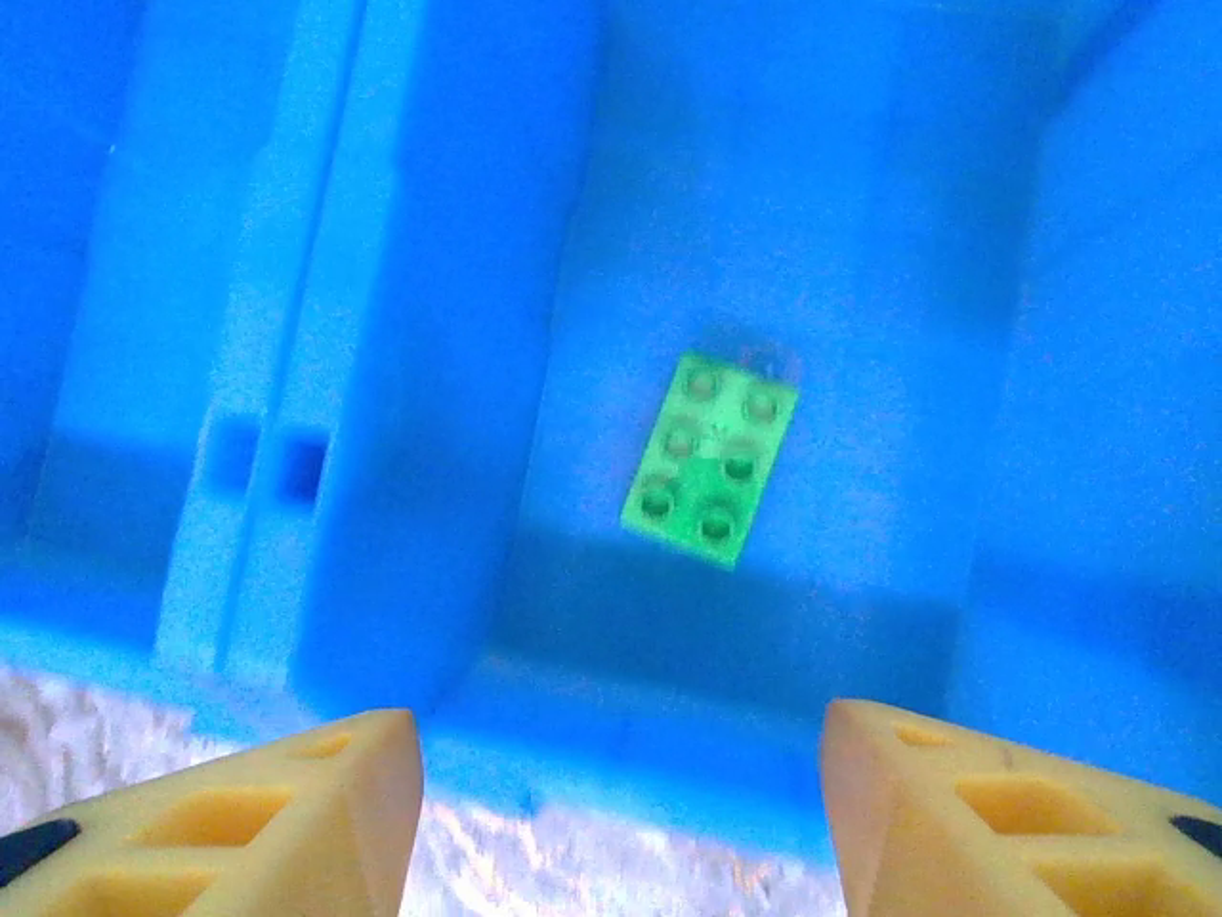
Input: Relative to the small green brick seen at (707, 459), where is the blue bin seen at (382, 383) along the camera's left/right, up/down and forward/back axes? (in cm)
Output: 6.0 centimeters left, 1.2 centimeters up, 7.1 centimeters back
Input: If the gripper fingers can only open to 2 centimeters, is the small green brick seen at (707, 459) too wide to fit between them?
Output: Yes
